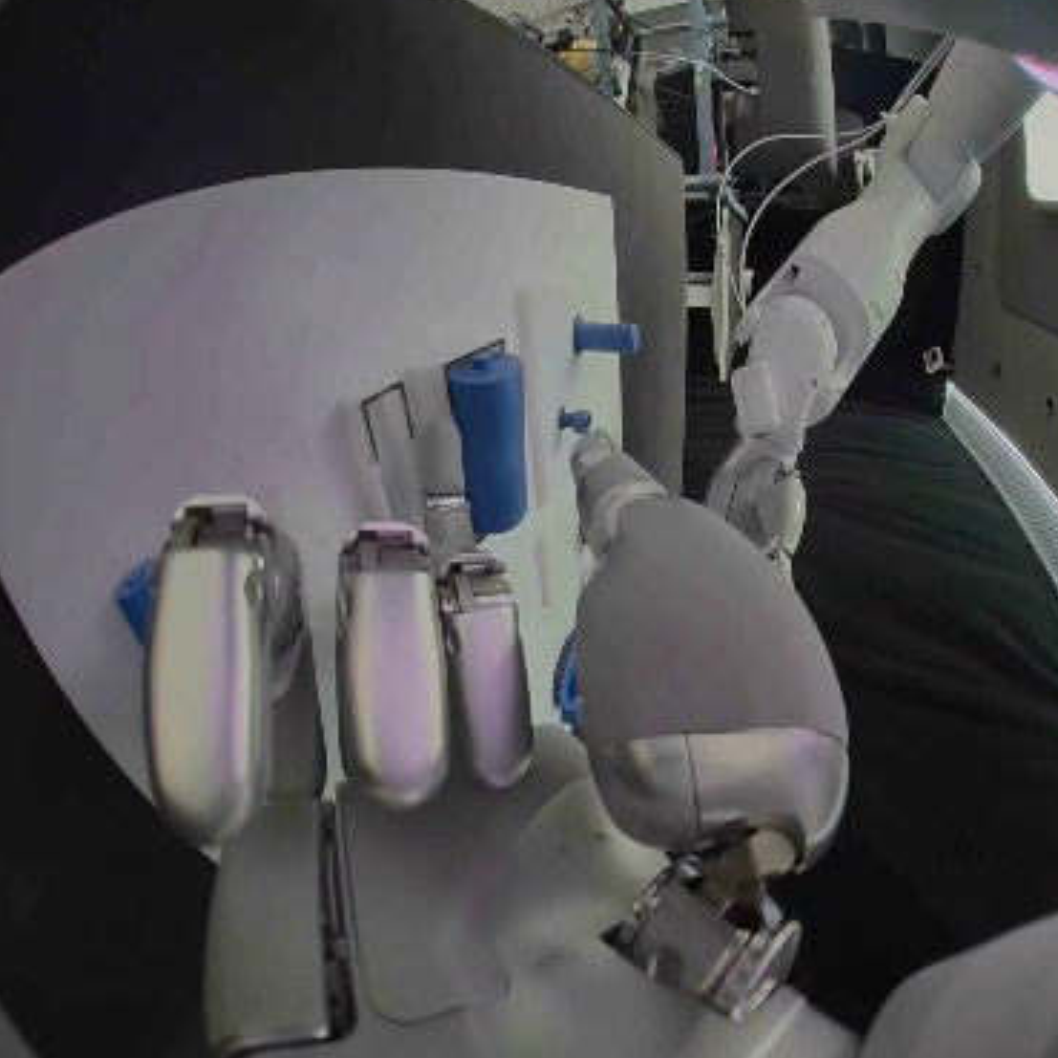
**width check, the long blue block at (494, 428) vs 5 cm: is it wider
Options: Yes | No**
No

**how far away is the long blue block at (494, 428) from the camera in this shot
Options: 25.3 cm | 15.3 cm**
15.3 cm

